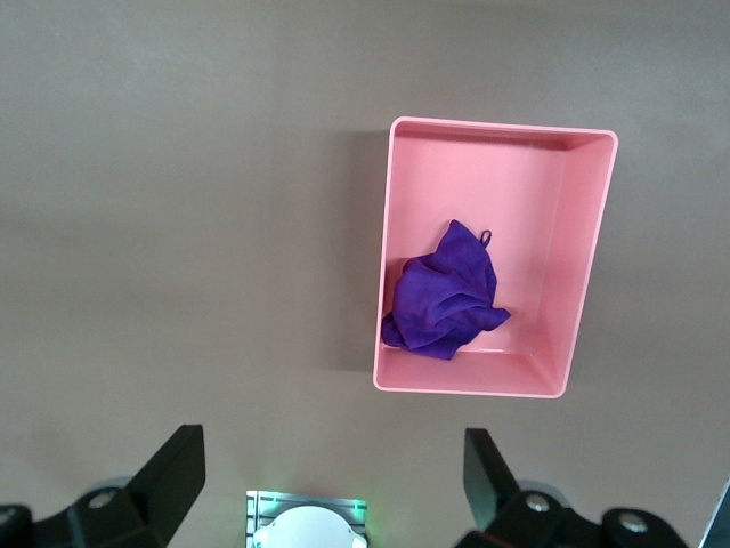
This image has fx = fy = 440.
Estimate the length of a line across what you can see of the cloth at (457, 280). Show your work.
True size ≈ 17.5 cm
Edges: (433, 356), (472, 235)
Size in pixels = √((472 − 433)² + (356 − 235)²) = 127 px
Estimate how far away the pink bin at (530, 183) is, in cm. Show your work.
True size ≈ 25.5 cm
Edges: (382, 252), (590, 266)
Size in pixels = √((590 − 382)² + (266 − 252)²) = 208 px
Depth = focal length × true size / size in pixels = 440 × 25.5 / 208 = 53.9 cm
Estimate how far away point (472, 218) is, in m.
0.586
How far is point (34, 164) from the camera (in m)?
0.564
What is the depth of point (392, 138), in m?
0.466
